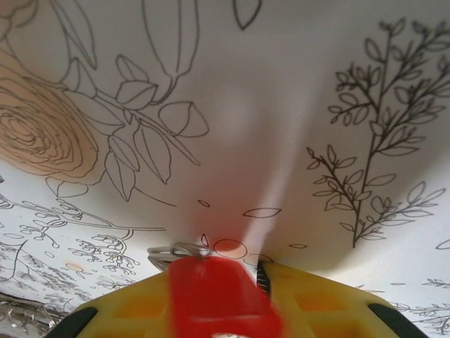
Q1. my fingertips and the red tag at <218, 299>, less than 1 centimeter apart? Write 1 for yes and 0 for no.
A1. 0

